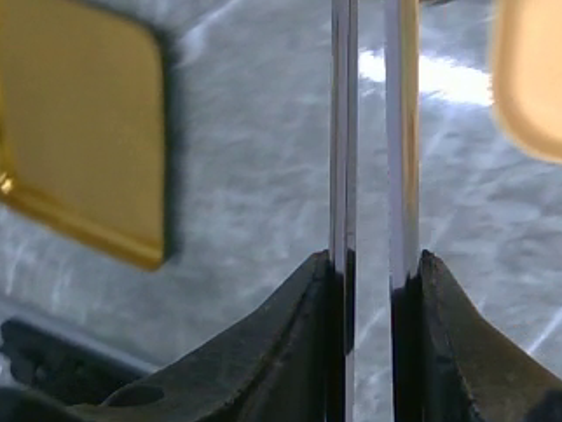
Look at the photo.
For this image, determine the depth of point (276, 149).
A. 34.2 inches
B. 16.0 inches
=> B.
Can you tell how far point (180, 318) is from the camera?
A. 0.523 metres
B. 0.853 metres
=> A.
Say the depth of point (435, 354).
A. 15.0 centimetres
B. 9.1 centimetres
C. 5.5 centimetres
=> B.
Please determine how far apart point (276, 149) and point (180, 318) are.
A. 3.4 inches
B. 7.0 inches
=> B.
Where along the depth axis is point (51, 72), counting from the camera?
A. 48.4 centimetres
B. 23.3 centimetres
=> A.
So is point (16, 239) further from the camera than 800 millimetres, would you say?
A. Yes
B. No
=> B.
